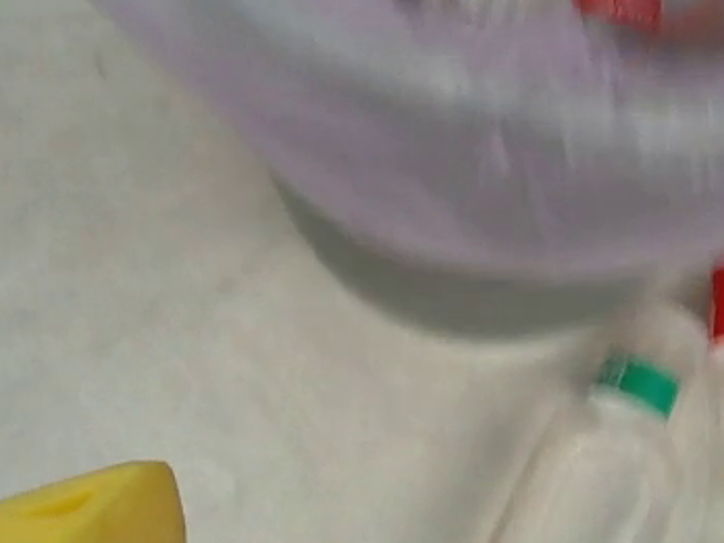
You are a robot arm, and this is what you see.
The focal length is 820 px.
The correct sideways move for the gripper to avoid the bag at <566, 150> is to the left.
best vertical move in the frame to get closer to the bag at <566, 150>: up
